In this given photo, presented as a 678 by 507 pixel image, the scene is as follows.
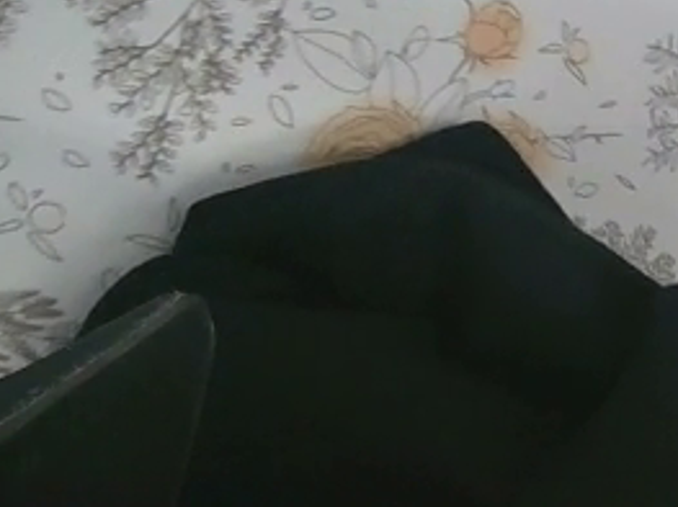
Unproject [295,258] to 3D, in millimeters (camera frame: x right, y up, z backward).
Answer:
(-10, -1, -256)

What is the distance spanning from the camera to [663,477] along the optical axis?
0.684 feet

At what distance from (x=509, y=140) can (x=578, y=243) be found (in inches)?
1.89

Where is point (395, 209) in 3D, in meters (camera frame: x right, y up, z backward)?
(0.015, 0.011, -0.259)

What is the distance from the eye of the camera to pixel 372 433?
0.222m

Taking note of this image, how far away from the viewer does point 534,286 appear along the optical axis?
25.1 centimetres

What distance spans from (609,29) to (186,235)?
0.143 m

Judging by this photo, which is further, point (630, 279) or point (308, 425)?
point (630, 279)

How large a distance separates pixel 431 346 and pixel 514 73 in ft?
0.309

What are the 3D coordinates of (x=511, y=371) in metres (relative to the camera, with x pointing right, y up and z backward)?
(0.042, -0.029, -0.242)

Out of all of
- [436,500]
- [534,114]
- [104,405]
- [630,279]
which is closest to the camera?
[104,405]

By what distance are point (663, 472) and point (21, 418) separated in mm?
148

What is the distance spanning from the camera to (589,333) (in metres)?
0.242

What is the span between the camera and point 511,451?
21.9 centimetres

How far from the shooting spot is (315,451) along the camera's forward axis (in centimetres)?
21.9

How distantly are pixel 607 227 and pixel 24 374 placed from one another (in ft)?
0.768

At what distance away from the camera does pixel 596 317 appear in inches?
9.68

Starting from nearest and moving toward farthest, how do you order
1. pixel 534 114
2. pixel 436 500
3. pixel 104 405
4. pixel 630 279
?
pixel 104 405 → pixel 436 500 → pixel 630 279 → pixel 534 114

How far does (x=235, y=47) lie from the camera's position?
270 mm

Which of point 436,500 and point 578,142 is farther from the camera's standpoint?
point 578,142

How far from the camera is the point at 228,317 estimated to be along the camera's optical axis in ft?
0.785

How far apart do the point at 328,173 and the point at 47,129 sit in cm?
6.9

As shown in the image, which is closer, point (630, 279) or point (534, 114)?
point (630, 279)
